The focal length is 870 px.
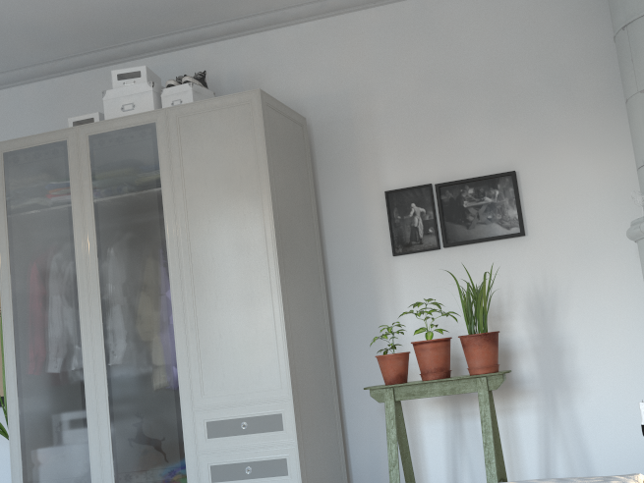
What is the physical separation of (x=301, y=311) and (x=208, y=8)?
5.66ft

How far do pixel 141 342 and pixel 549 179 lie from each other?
11.8ft

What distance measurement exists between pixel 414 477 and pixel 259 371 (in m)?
0.88

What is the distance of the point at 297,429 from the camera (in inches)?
150

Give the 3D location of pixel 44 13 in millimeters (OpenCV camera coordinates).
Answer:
(-1397, -1158, 4508)

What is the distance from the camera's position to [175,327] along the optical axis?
4.03 meters

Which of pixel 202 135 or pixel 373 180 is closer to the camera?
pixel 202 135

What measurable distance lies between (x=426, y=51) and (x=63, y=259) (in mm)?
3999

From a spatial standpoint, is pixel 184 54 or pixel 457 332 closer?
pixel 457 332

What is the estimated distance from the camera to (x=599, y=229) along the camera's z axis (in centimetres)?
416

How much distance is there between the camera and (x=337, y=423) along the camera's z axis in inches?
170

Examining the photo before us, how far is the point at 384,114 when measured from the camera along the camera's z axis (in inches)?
180

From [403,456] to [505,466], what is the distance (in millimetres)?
560

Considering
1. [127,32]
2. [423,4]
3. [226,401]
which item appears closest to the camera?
[226,401]

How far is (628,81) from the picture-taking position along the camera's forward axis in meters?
3.67

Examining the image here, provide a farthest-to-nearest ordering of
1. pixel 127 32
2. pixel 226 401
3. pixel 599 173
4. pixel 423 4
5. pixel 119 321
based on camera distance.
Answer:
pixel 119 321
pixel 127 32
pixel 423 4
pixel 599 173
pixel 226 401

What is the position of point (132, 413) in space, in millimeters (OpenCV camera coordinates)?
(-1411, 1288, 6698)

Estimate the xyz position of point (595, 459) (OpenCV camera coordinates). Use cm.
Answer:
(130, 104, 408)

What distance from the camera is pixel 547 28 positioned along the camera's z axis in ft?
14.2

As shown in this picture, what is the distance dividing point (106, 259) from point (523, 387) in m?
3.96

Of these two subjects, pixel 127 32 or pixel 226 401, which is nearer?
pixel 226 401

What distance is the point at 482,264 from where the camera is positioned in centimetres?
434

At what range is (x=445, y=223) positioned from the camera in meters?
4.40
